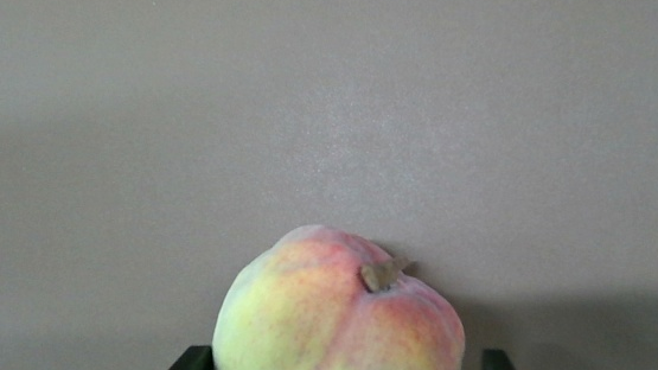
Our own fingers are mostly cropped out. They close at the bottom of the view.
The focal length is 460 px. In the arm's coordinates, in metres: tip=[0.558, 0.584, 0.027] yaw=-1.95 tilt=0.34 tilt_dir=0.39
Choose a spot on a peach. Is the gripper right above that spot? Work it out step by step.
Peach: at (338, 346)
Where the gripper would land: (352, 359)
Offset right in the image ≈ 0.008 m, ignoring height (the point only appears left of the landing spot because of the viewpoint)
Offset up in the image ≈ 0.013 m
Image right, in the arm's axes = (cos(yaw), sin(yaw)) = (cos(-1.95), sin(-1.95)) = (-0.370, -0.929)
Image up, in the arm's axes = (-sin(yaw), cos(yaw)) = (0.929, -0.370)
Move = offset right × image right + offset up × image up = 0.008 × (-0.370, -0.929) + 0.013 × (0.929, -0.370) = (0.009, -0.012) m
Goal = tip + move = (0.558, 0.584) + (0.009, -0.012) = (0.567, 0.572) m
Distance to move = √(0.009² + (-0.012)²) = 0.015 m
Lined up (within 0.02 m)? 0.015 < 0.02, so yes
